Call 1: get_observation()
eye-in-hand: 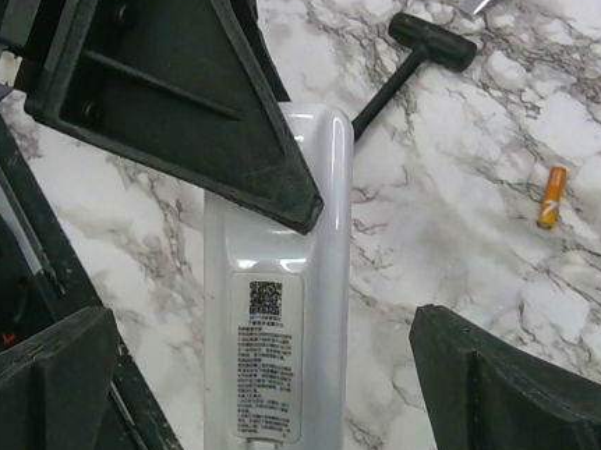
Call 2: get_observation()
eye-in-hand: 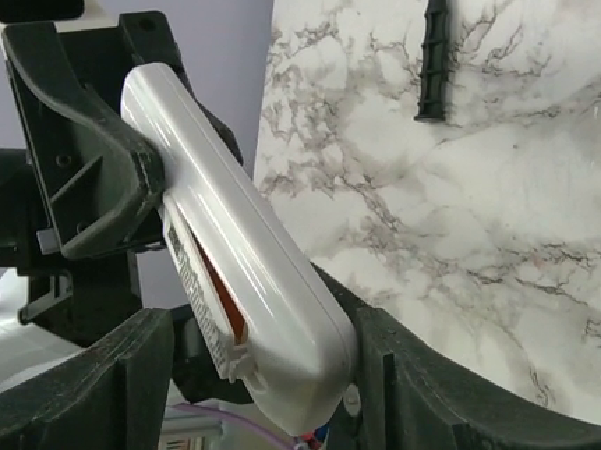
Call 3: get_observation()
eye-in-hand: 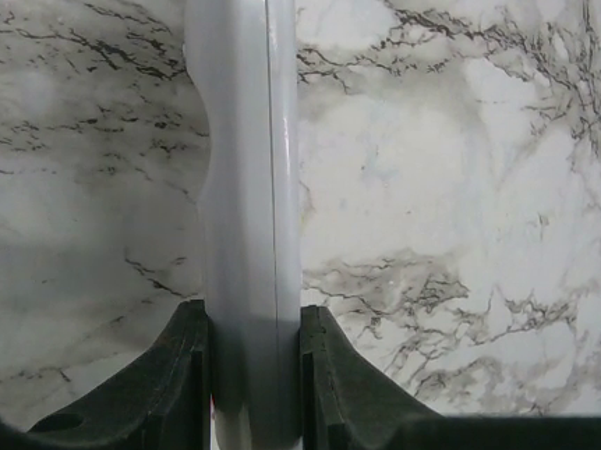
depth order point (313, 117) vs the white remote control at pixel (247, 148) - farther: Point (313, 117).
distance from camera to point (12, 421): 152 millimetres.
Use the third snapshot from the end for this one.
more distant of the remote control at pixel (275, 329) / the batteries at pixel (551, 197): The batteries.
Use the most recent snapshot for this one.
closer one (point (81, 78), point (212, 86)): Point (212, 86).
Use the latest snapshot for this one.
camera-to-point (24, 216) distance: 140 millimetres.
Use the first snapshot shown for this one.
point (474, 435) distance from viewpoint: 102 millimetres.
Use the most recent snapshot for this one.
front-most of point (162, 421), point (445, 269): Point (162, 421).
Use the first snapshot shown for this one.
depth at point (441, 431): 123 millimetres.
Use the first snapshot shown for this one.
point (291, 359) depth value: 172 millimetres.
